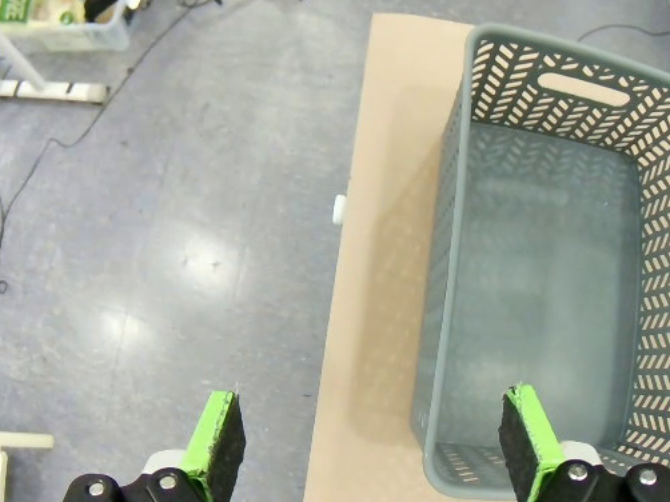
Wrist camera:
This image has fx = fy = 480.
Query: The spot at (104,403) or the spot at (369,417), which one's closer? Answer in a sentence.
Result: In the comparison between the spot at (369,417) and the spot at (104,403), the closer to the camera is the spot at (369,417).
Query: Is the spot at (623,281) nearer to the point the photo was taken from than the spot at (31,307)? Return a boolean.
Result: True
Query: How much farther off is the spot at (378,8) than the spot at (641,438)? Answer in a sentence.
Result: Depth-wise, the spot at (378,8) exceeds the spot at (641,438) by 110.7cm.
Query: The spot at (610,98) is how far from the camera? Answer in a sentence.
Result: The spot at (610,98) appears at a camera distance of 42.3cm.
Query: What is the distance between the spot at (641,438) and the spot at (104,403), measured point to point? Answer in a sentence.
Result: The distance from the spot at (641,438) to the spot at (104,403) is 125.7cm.
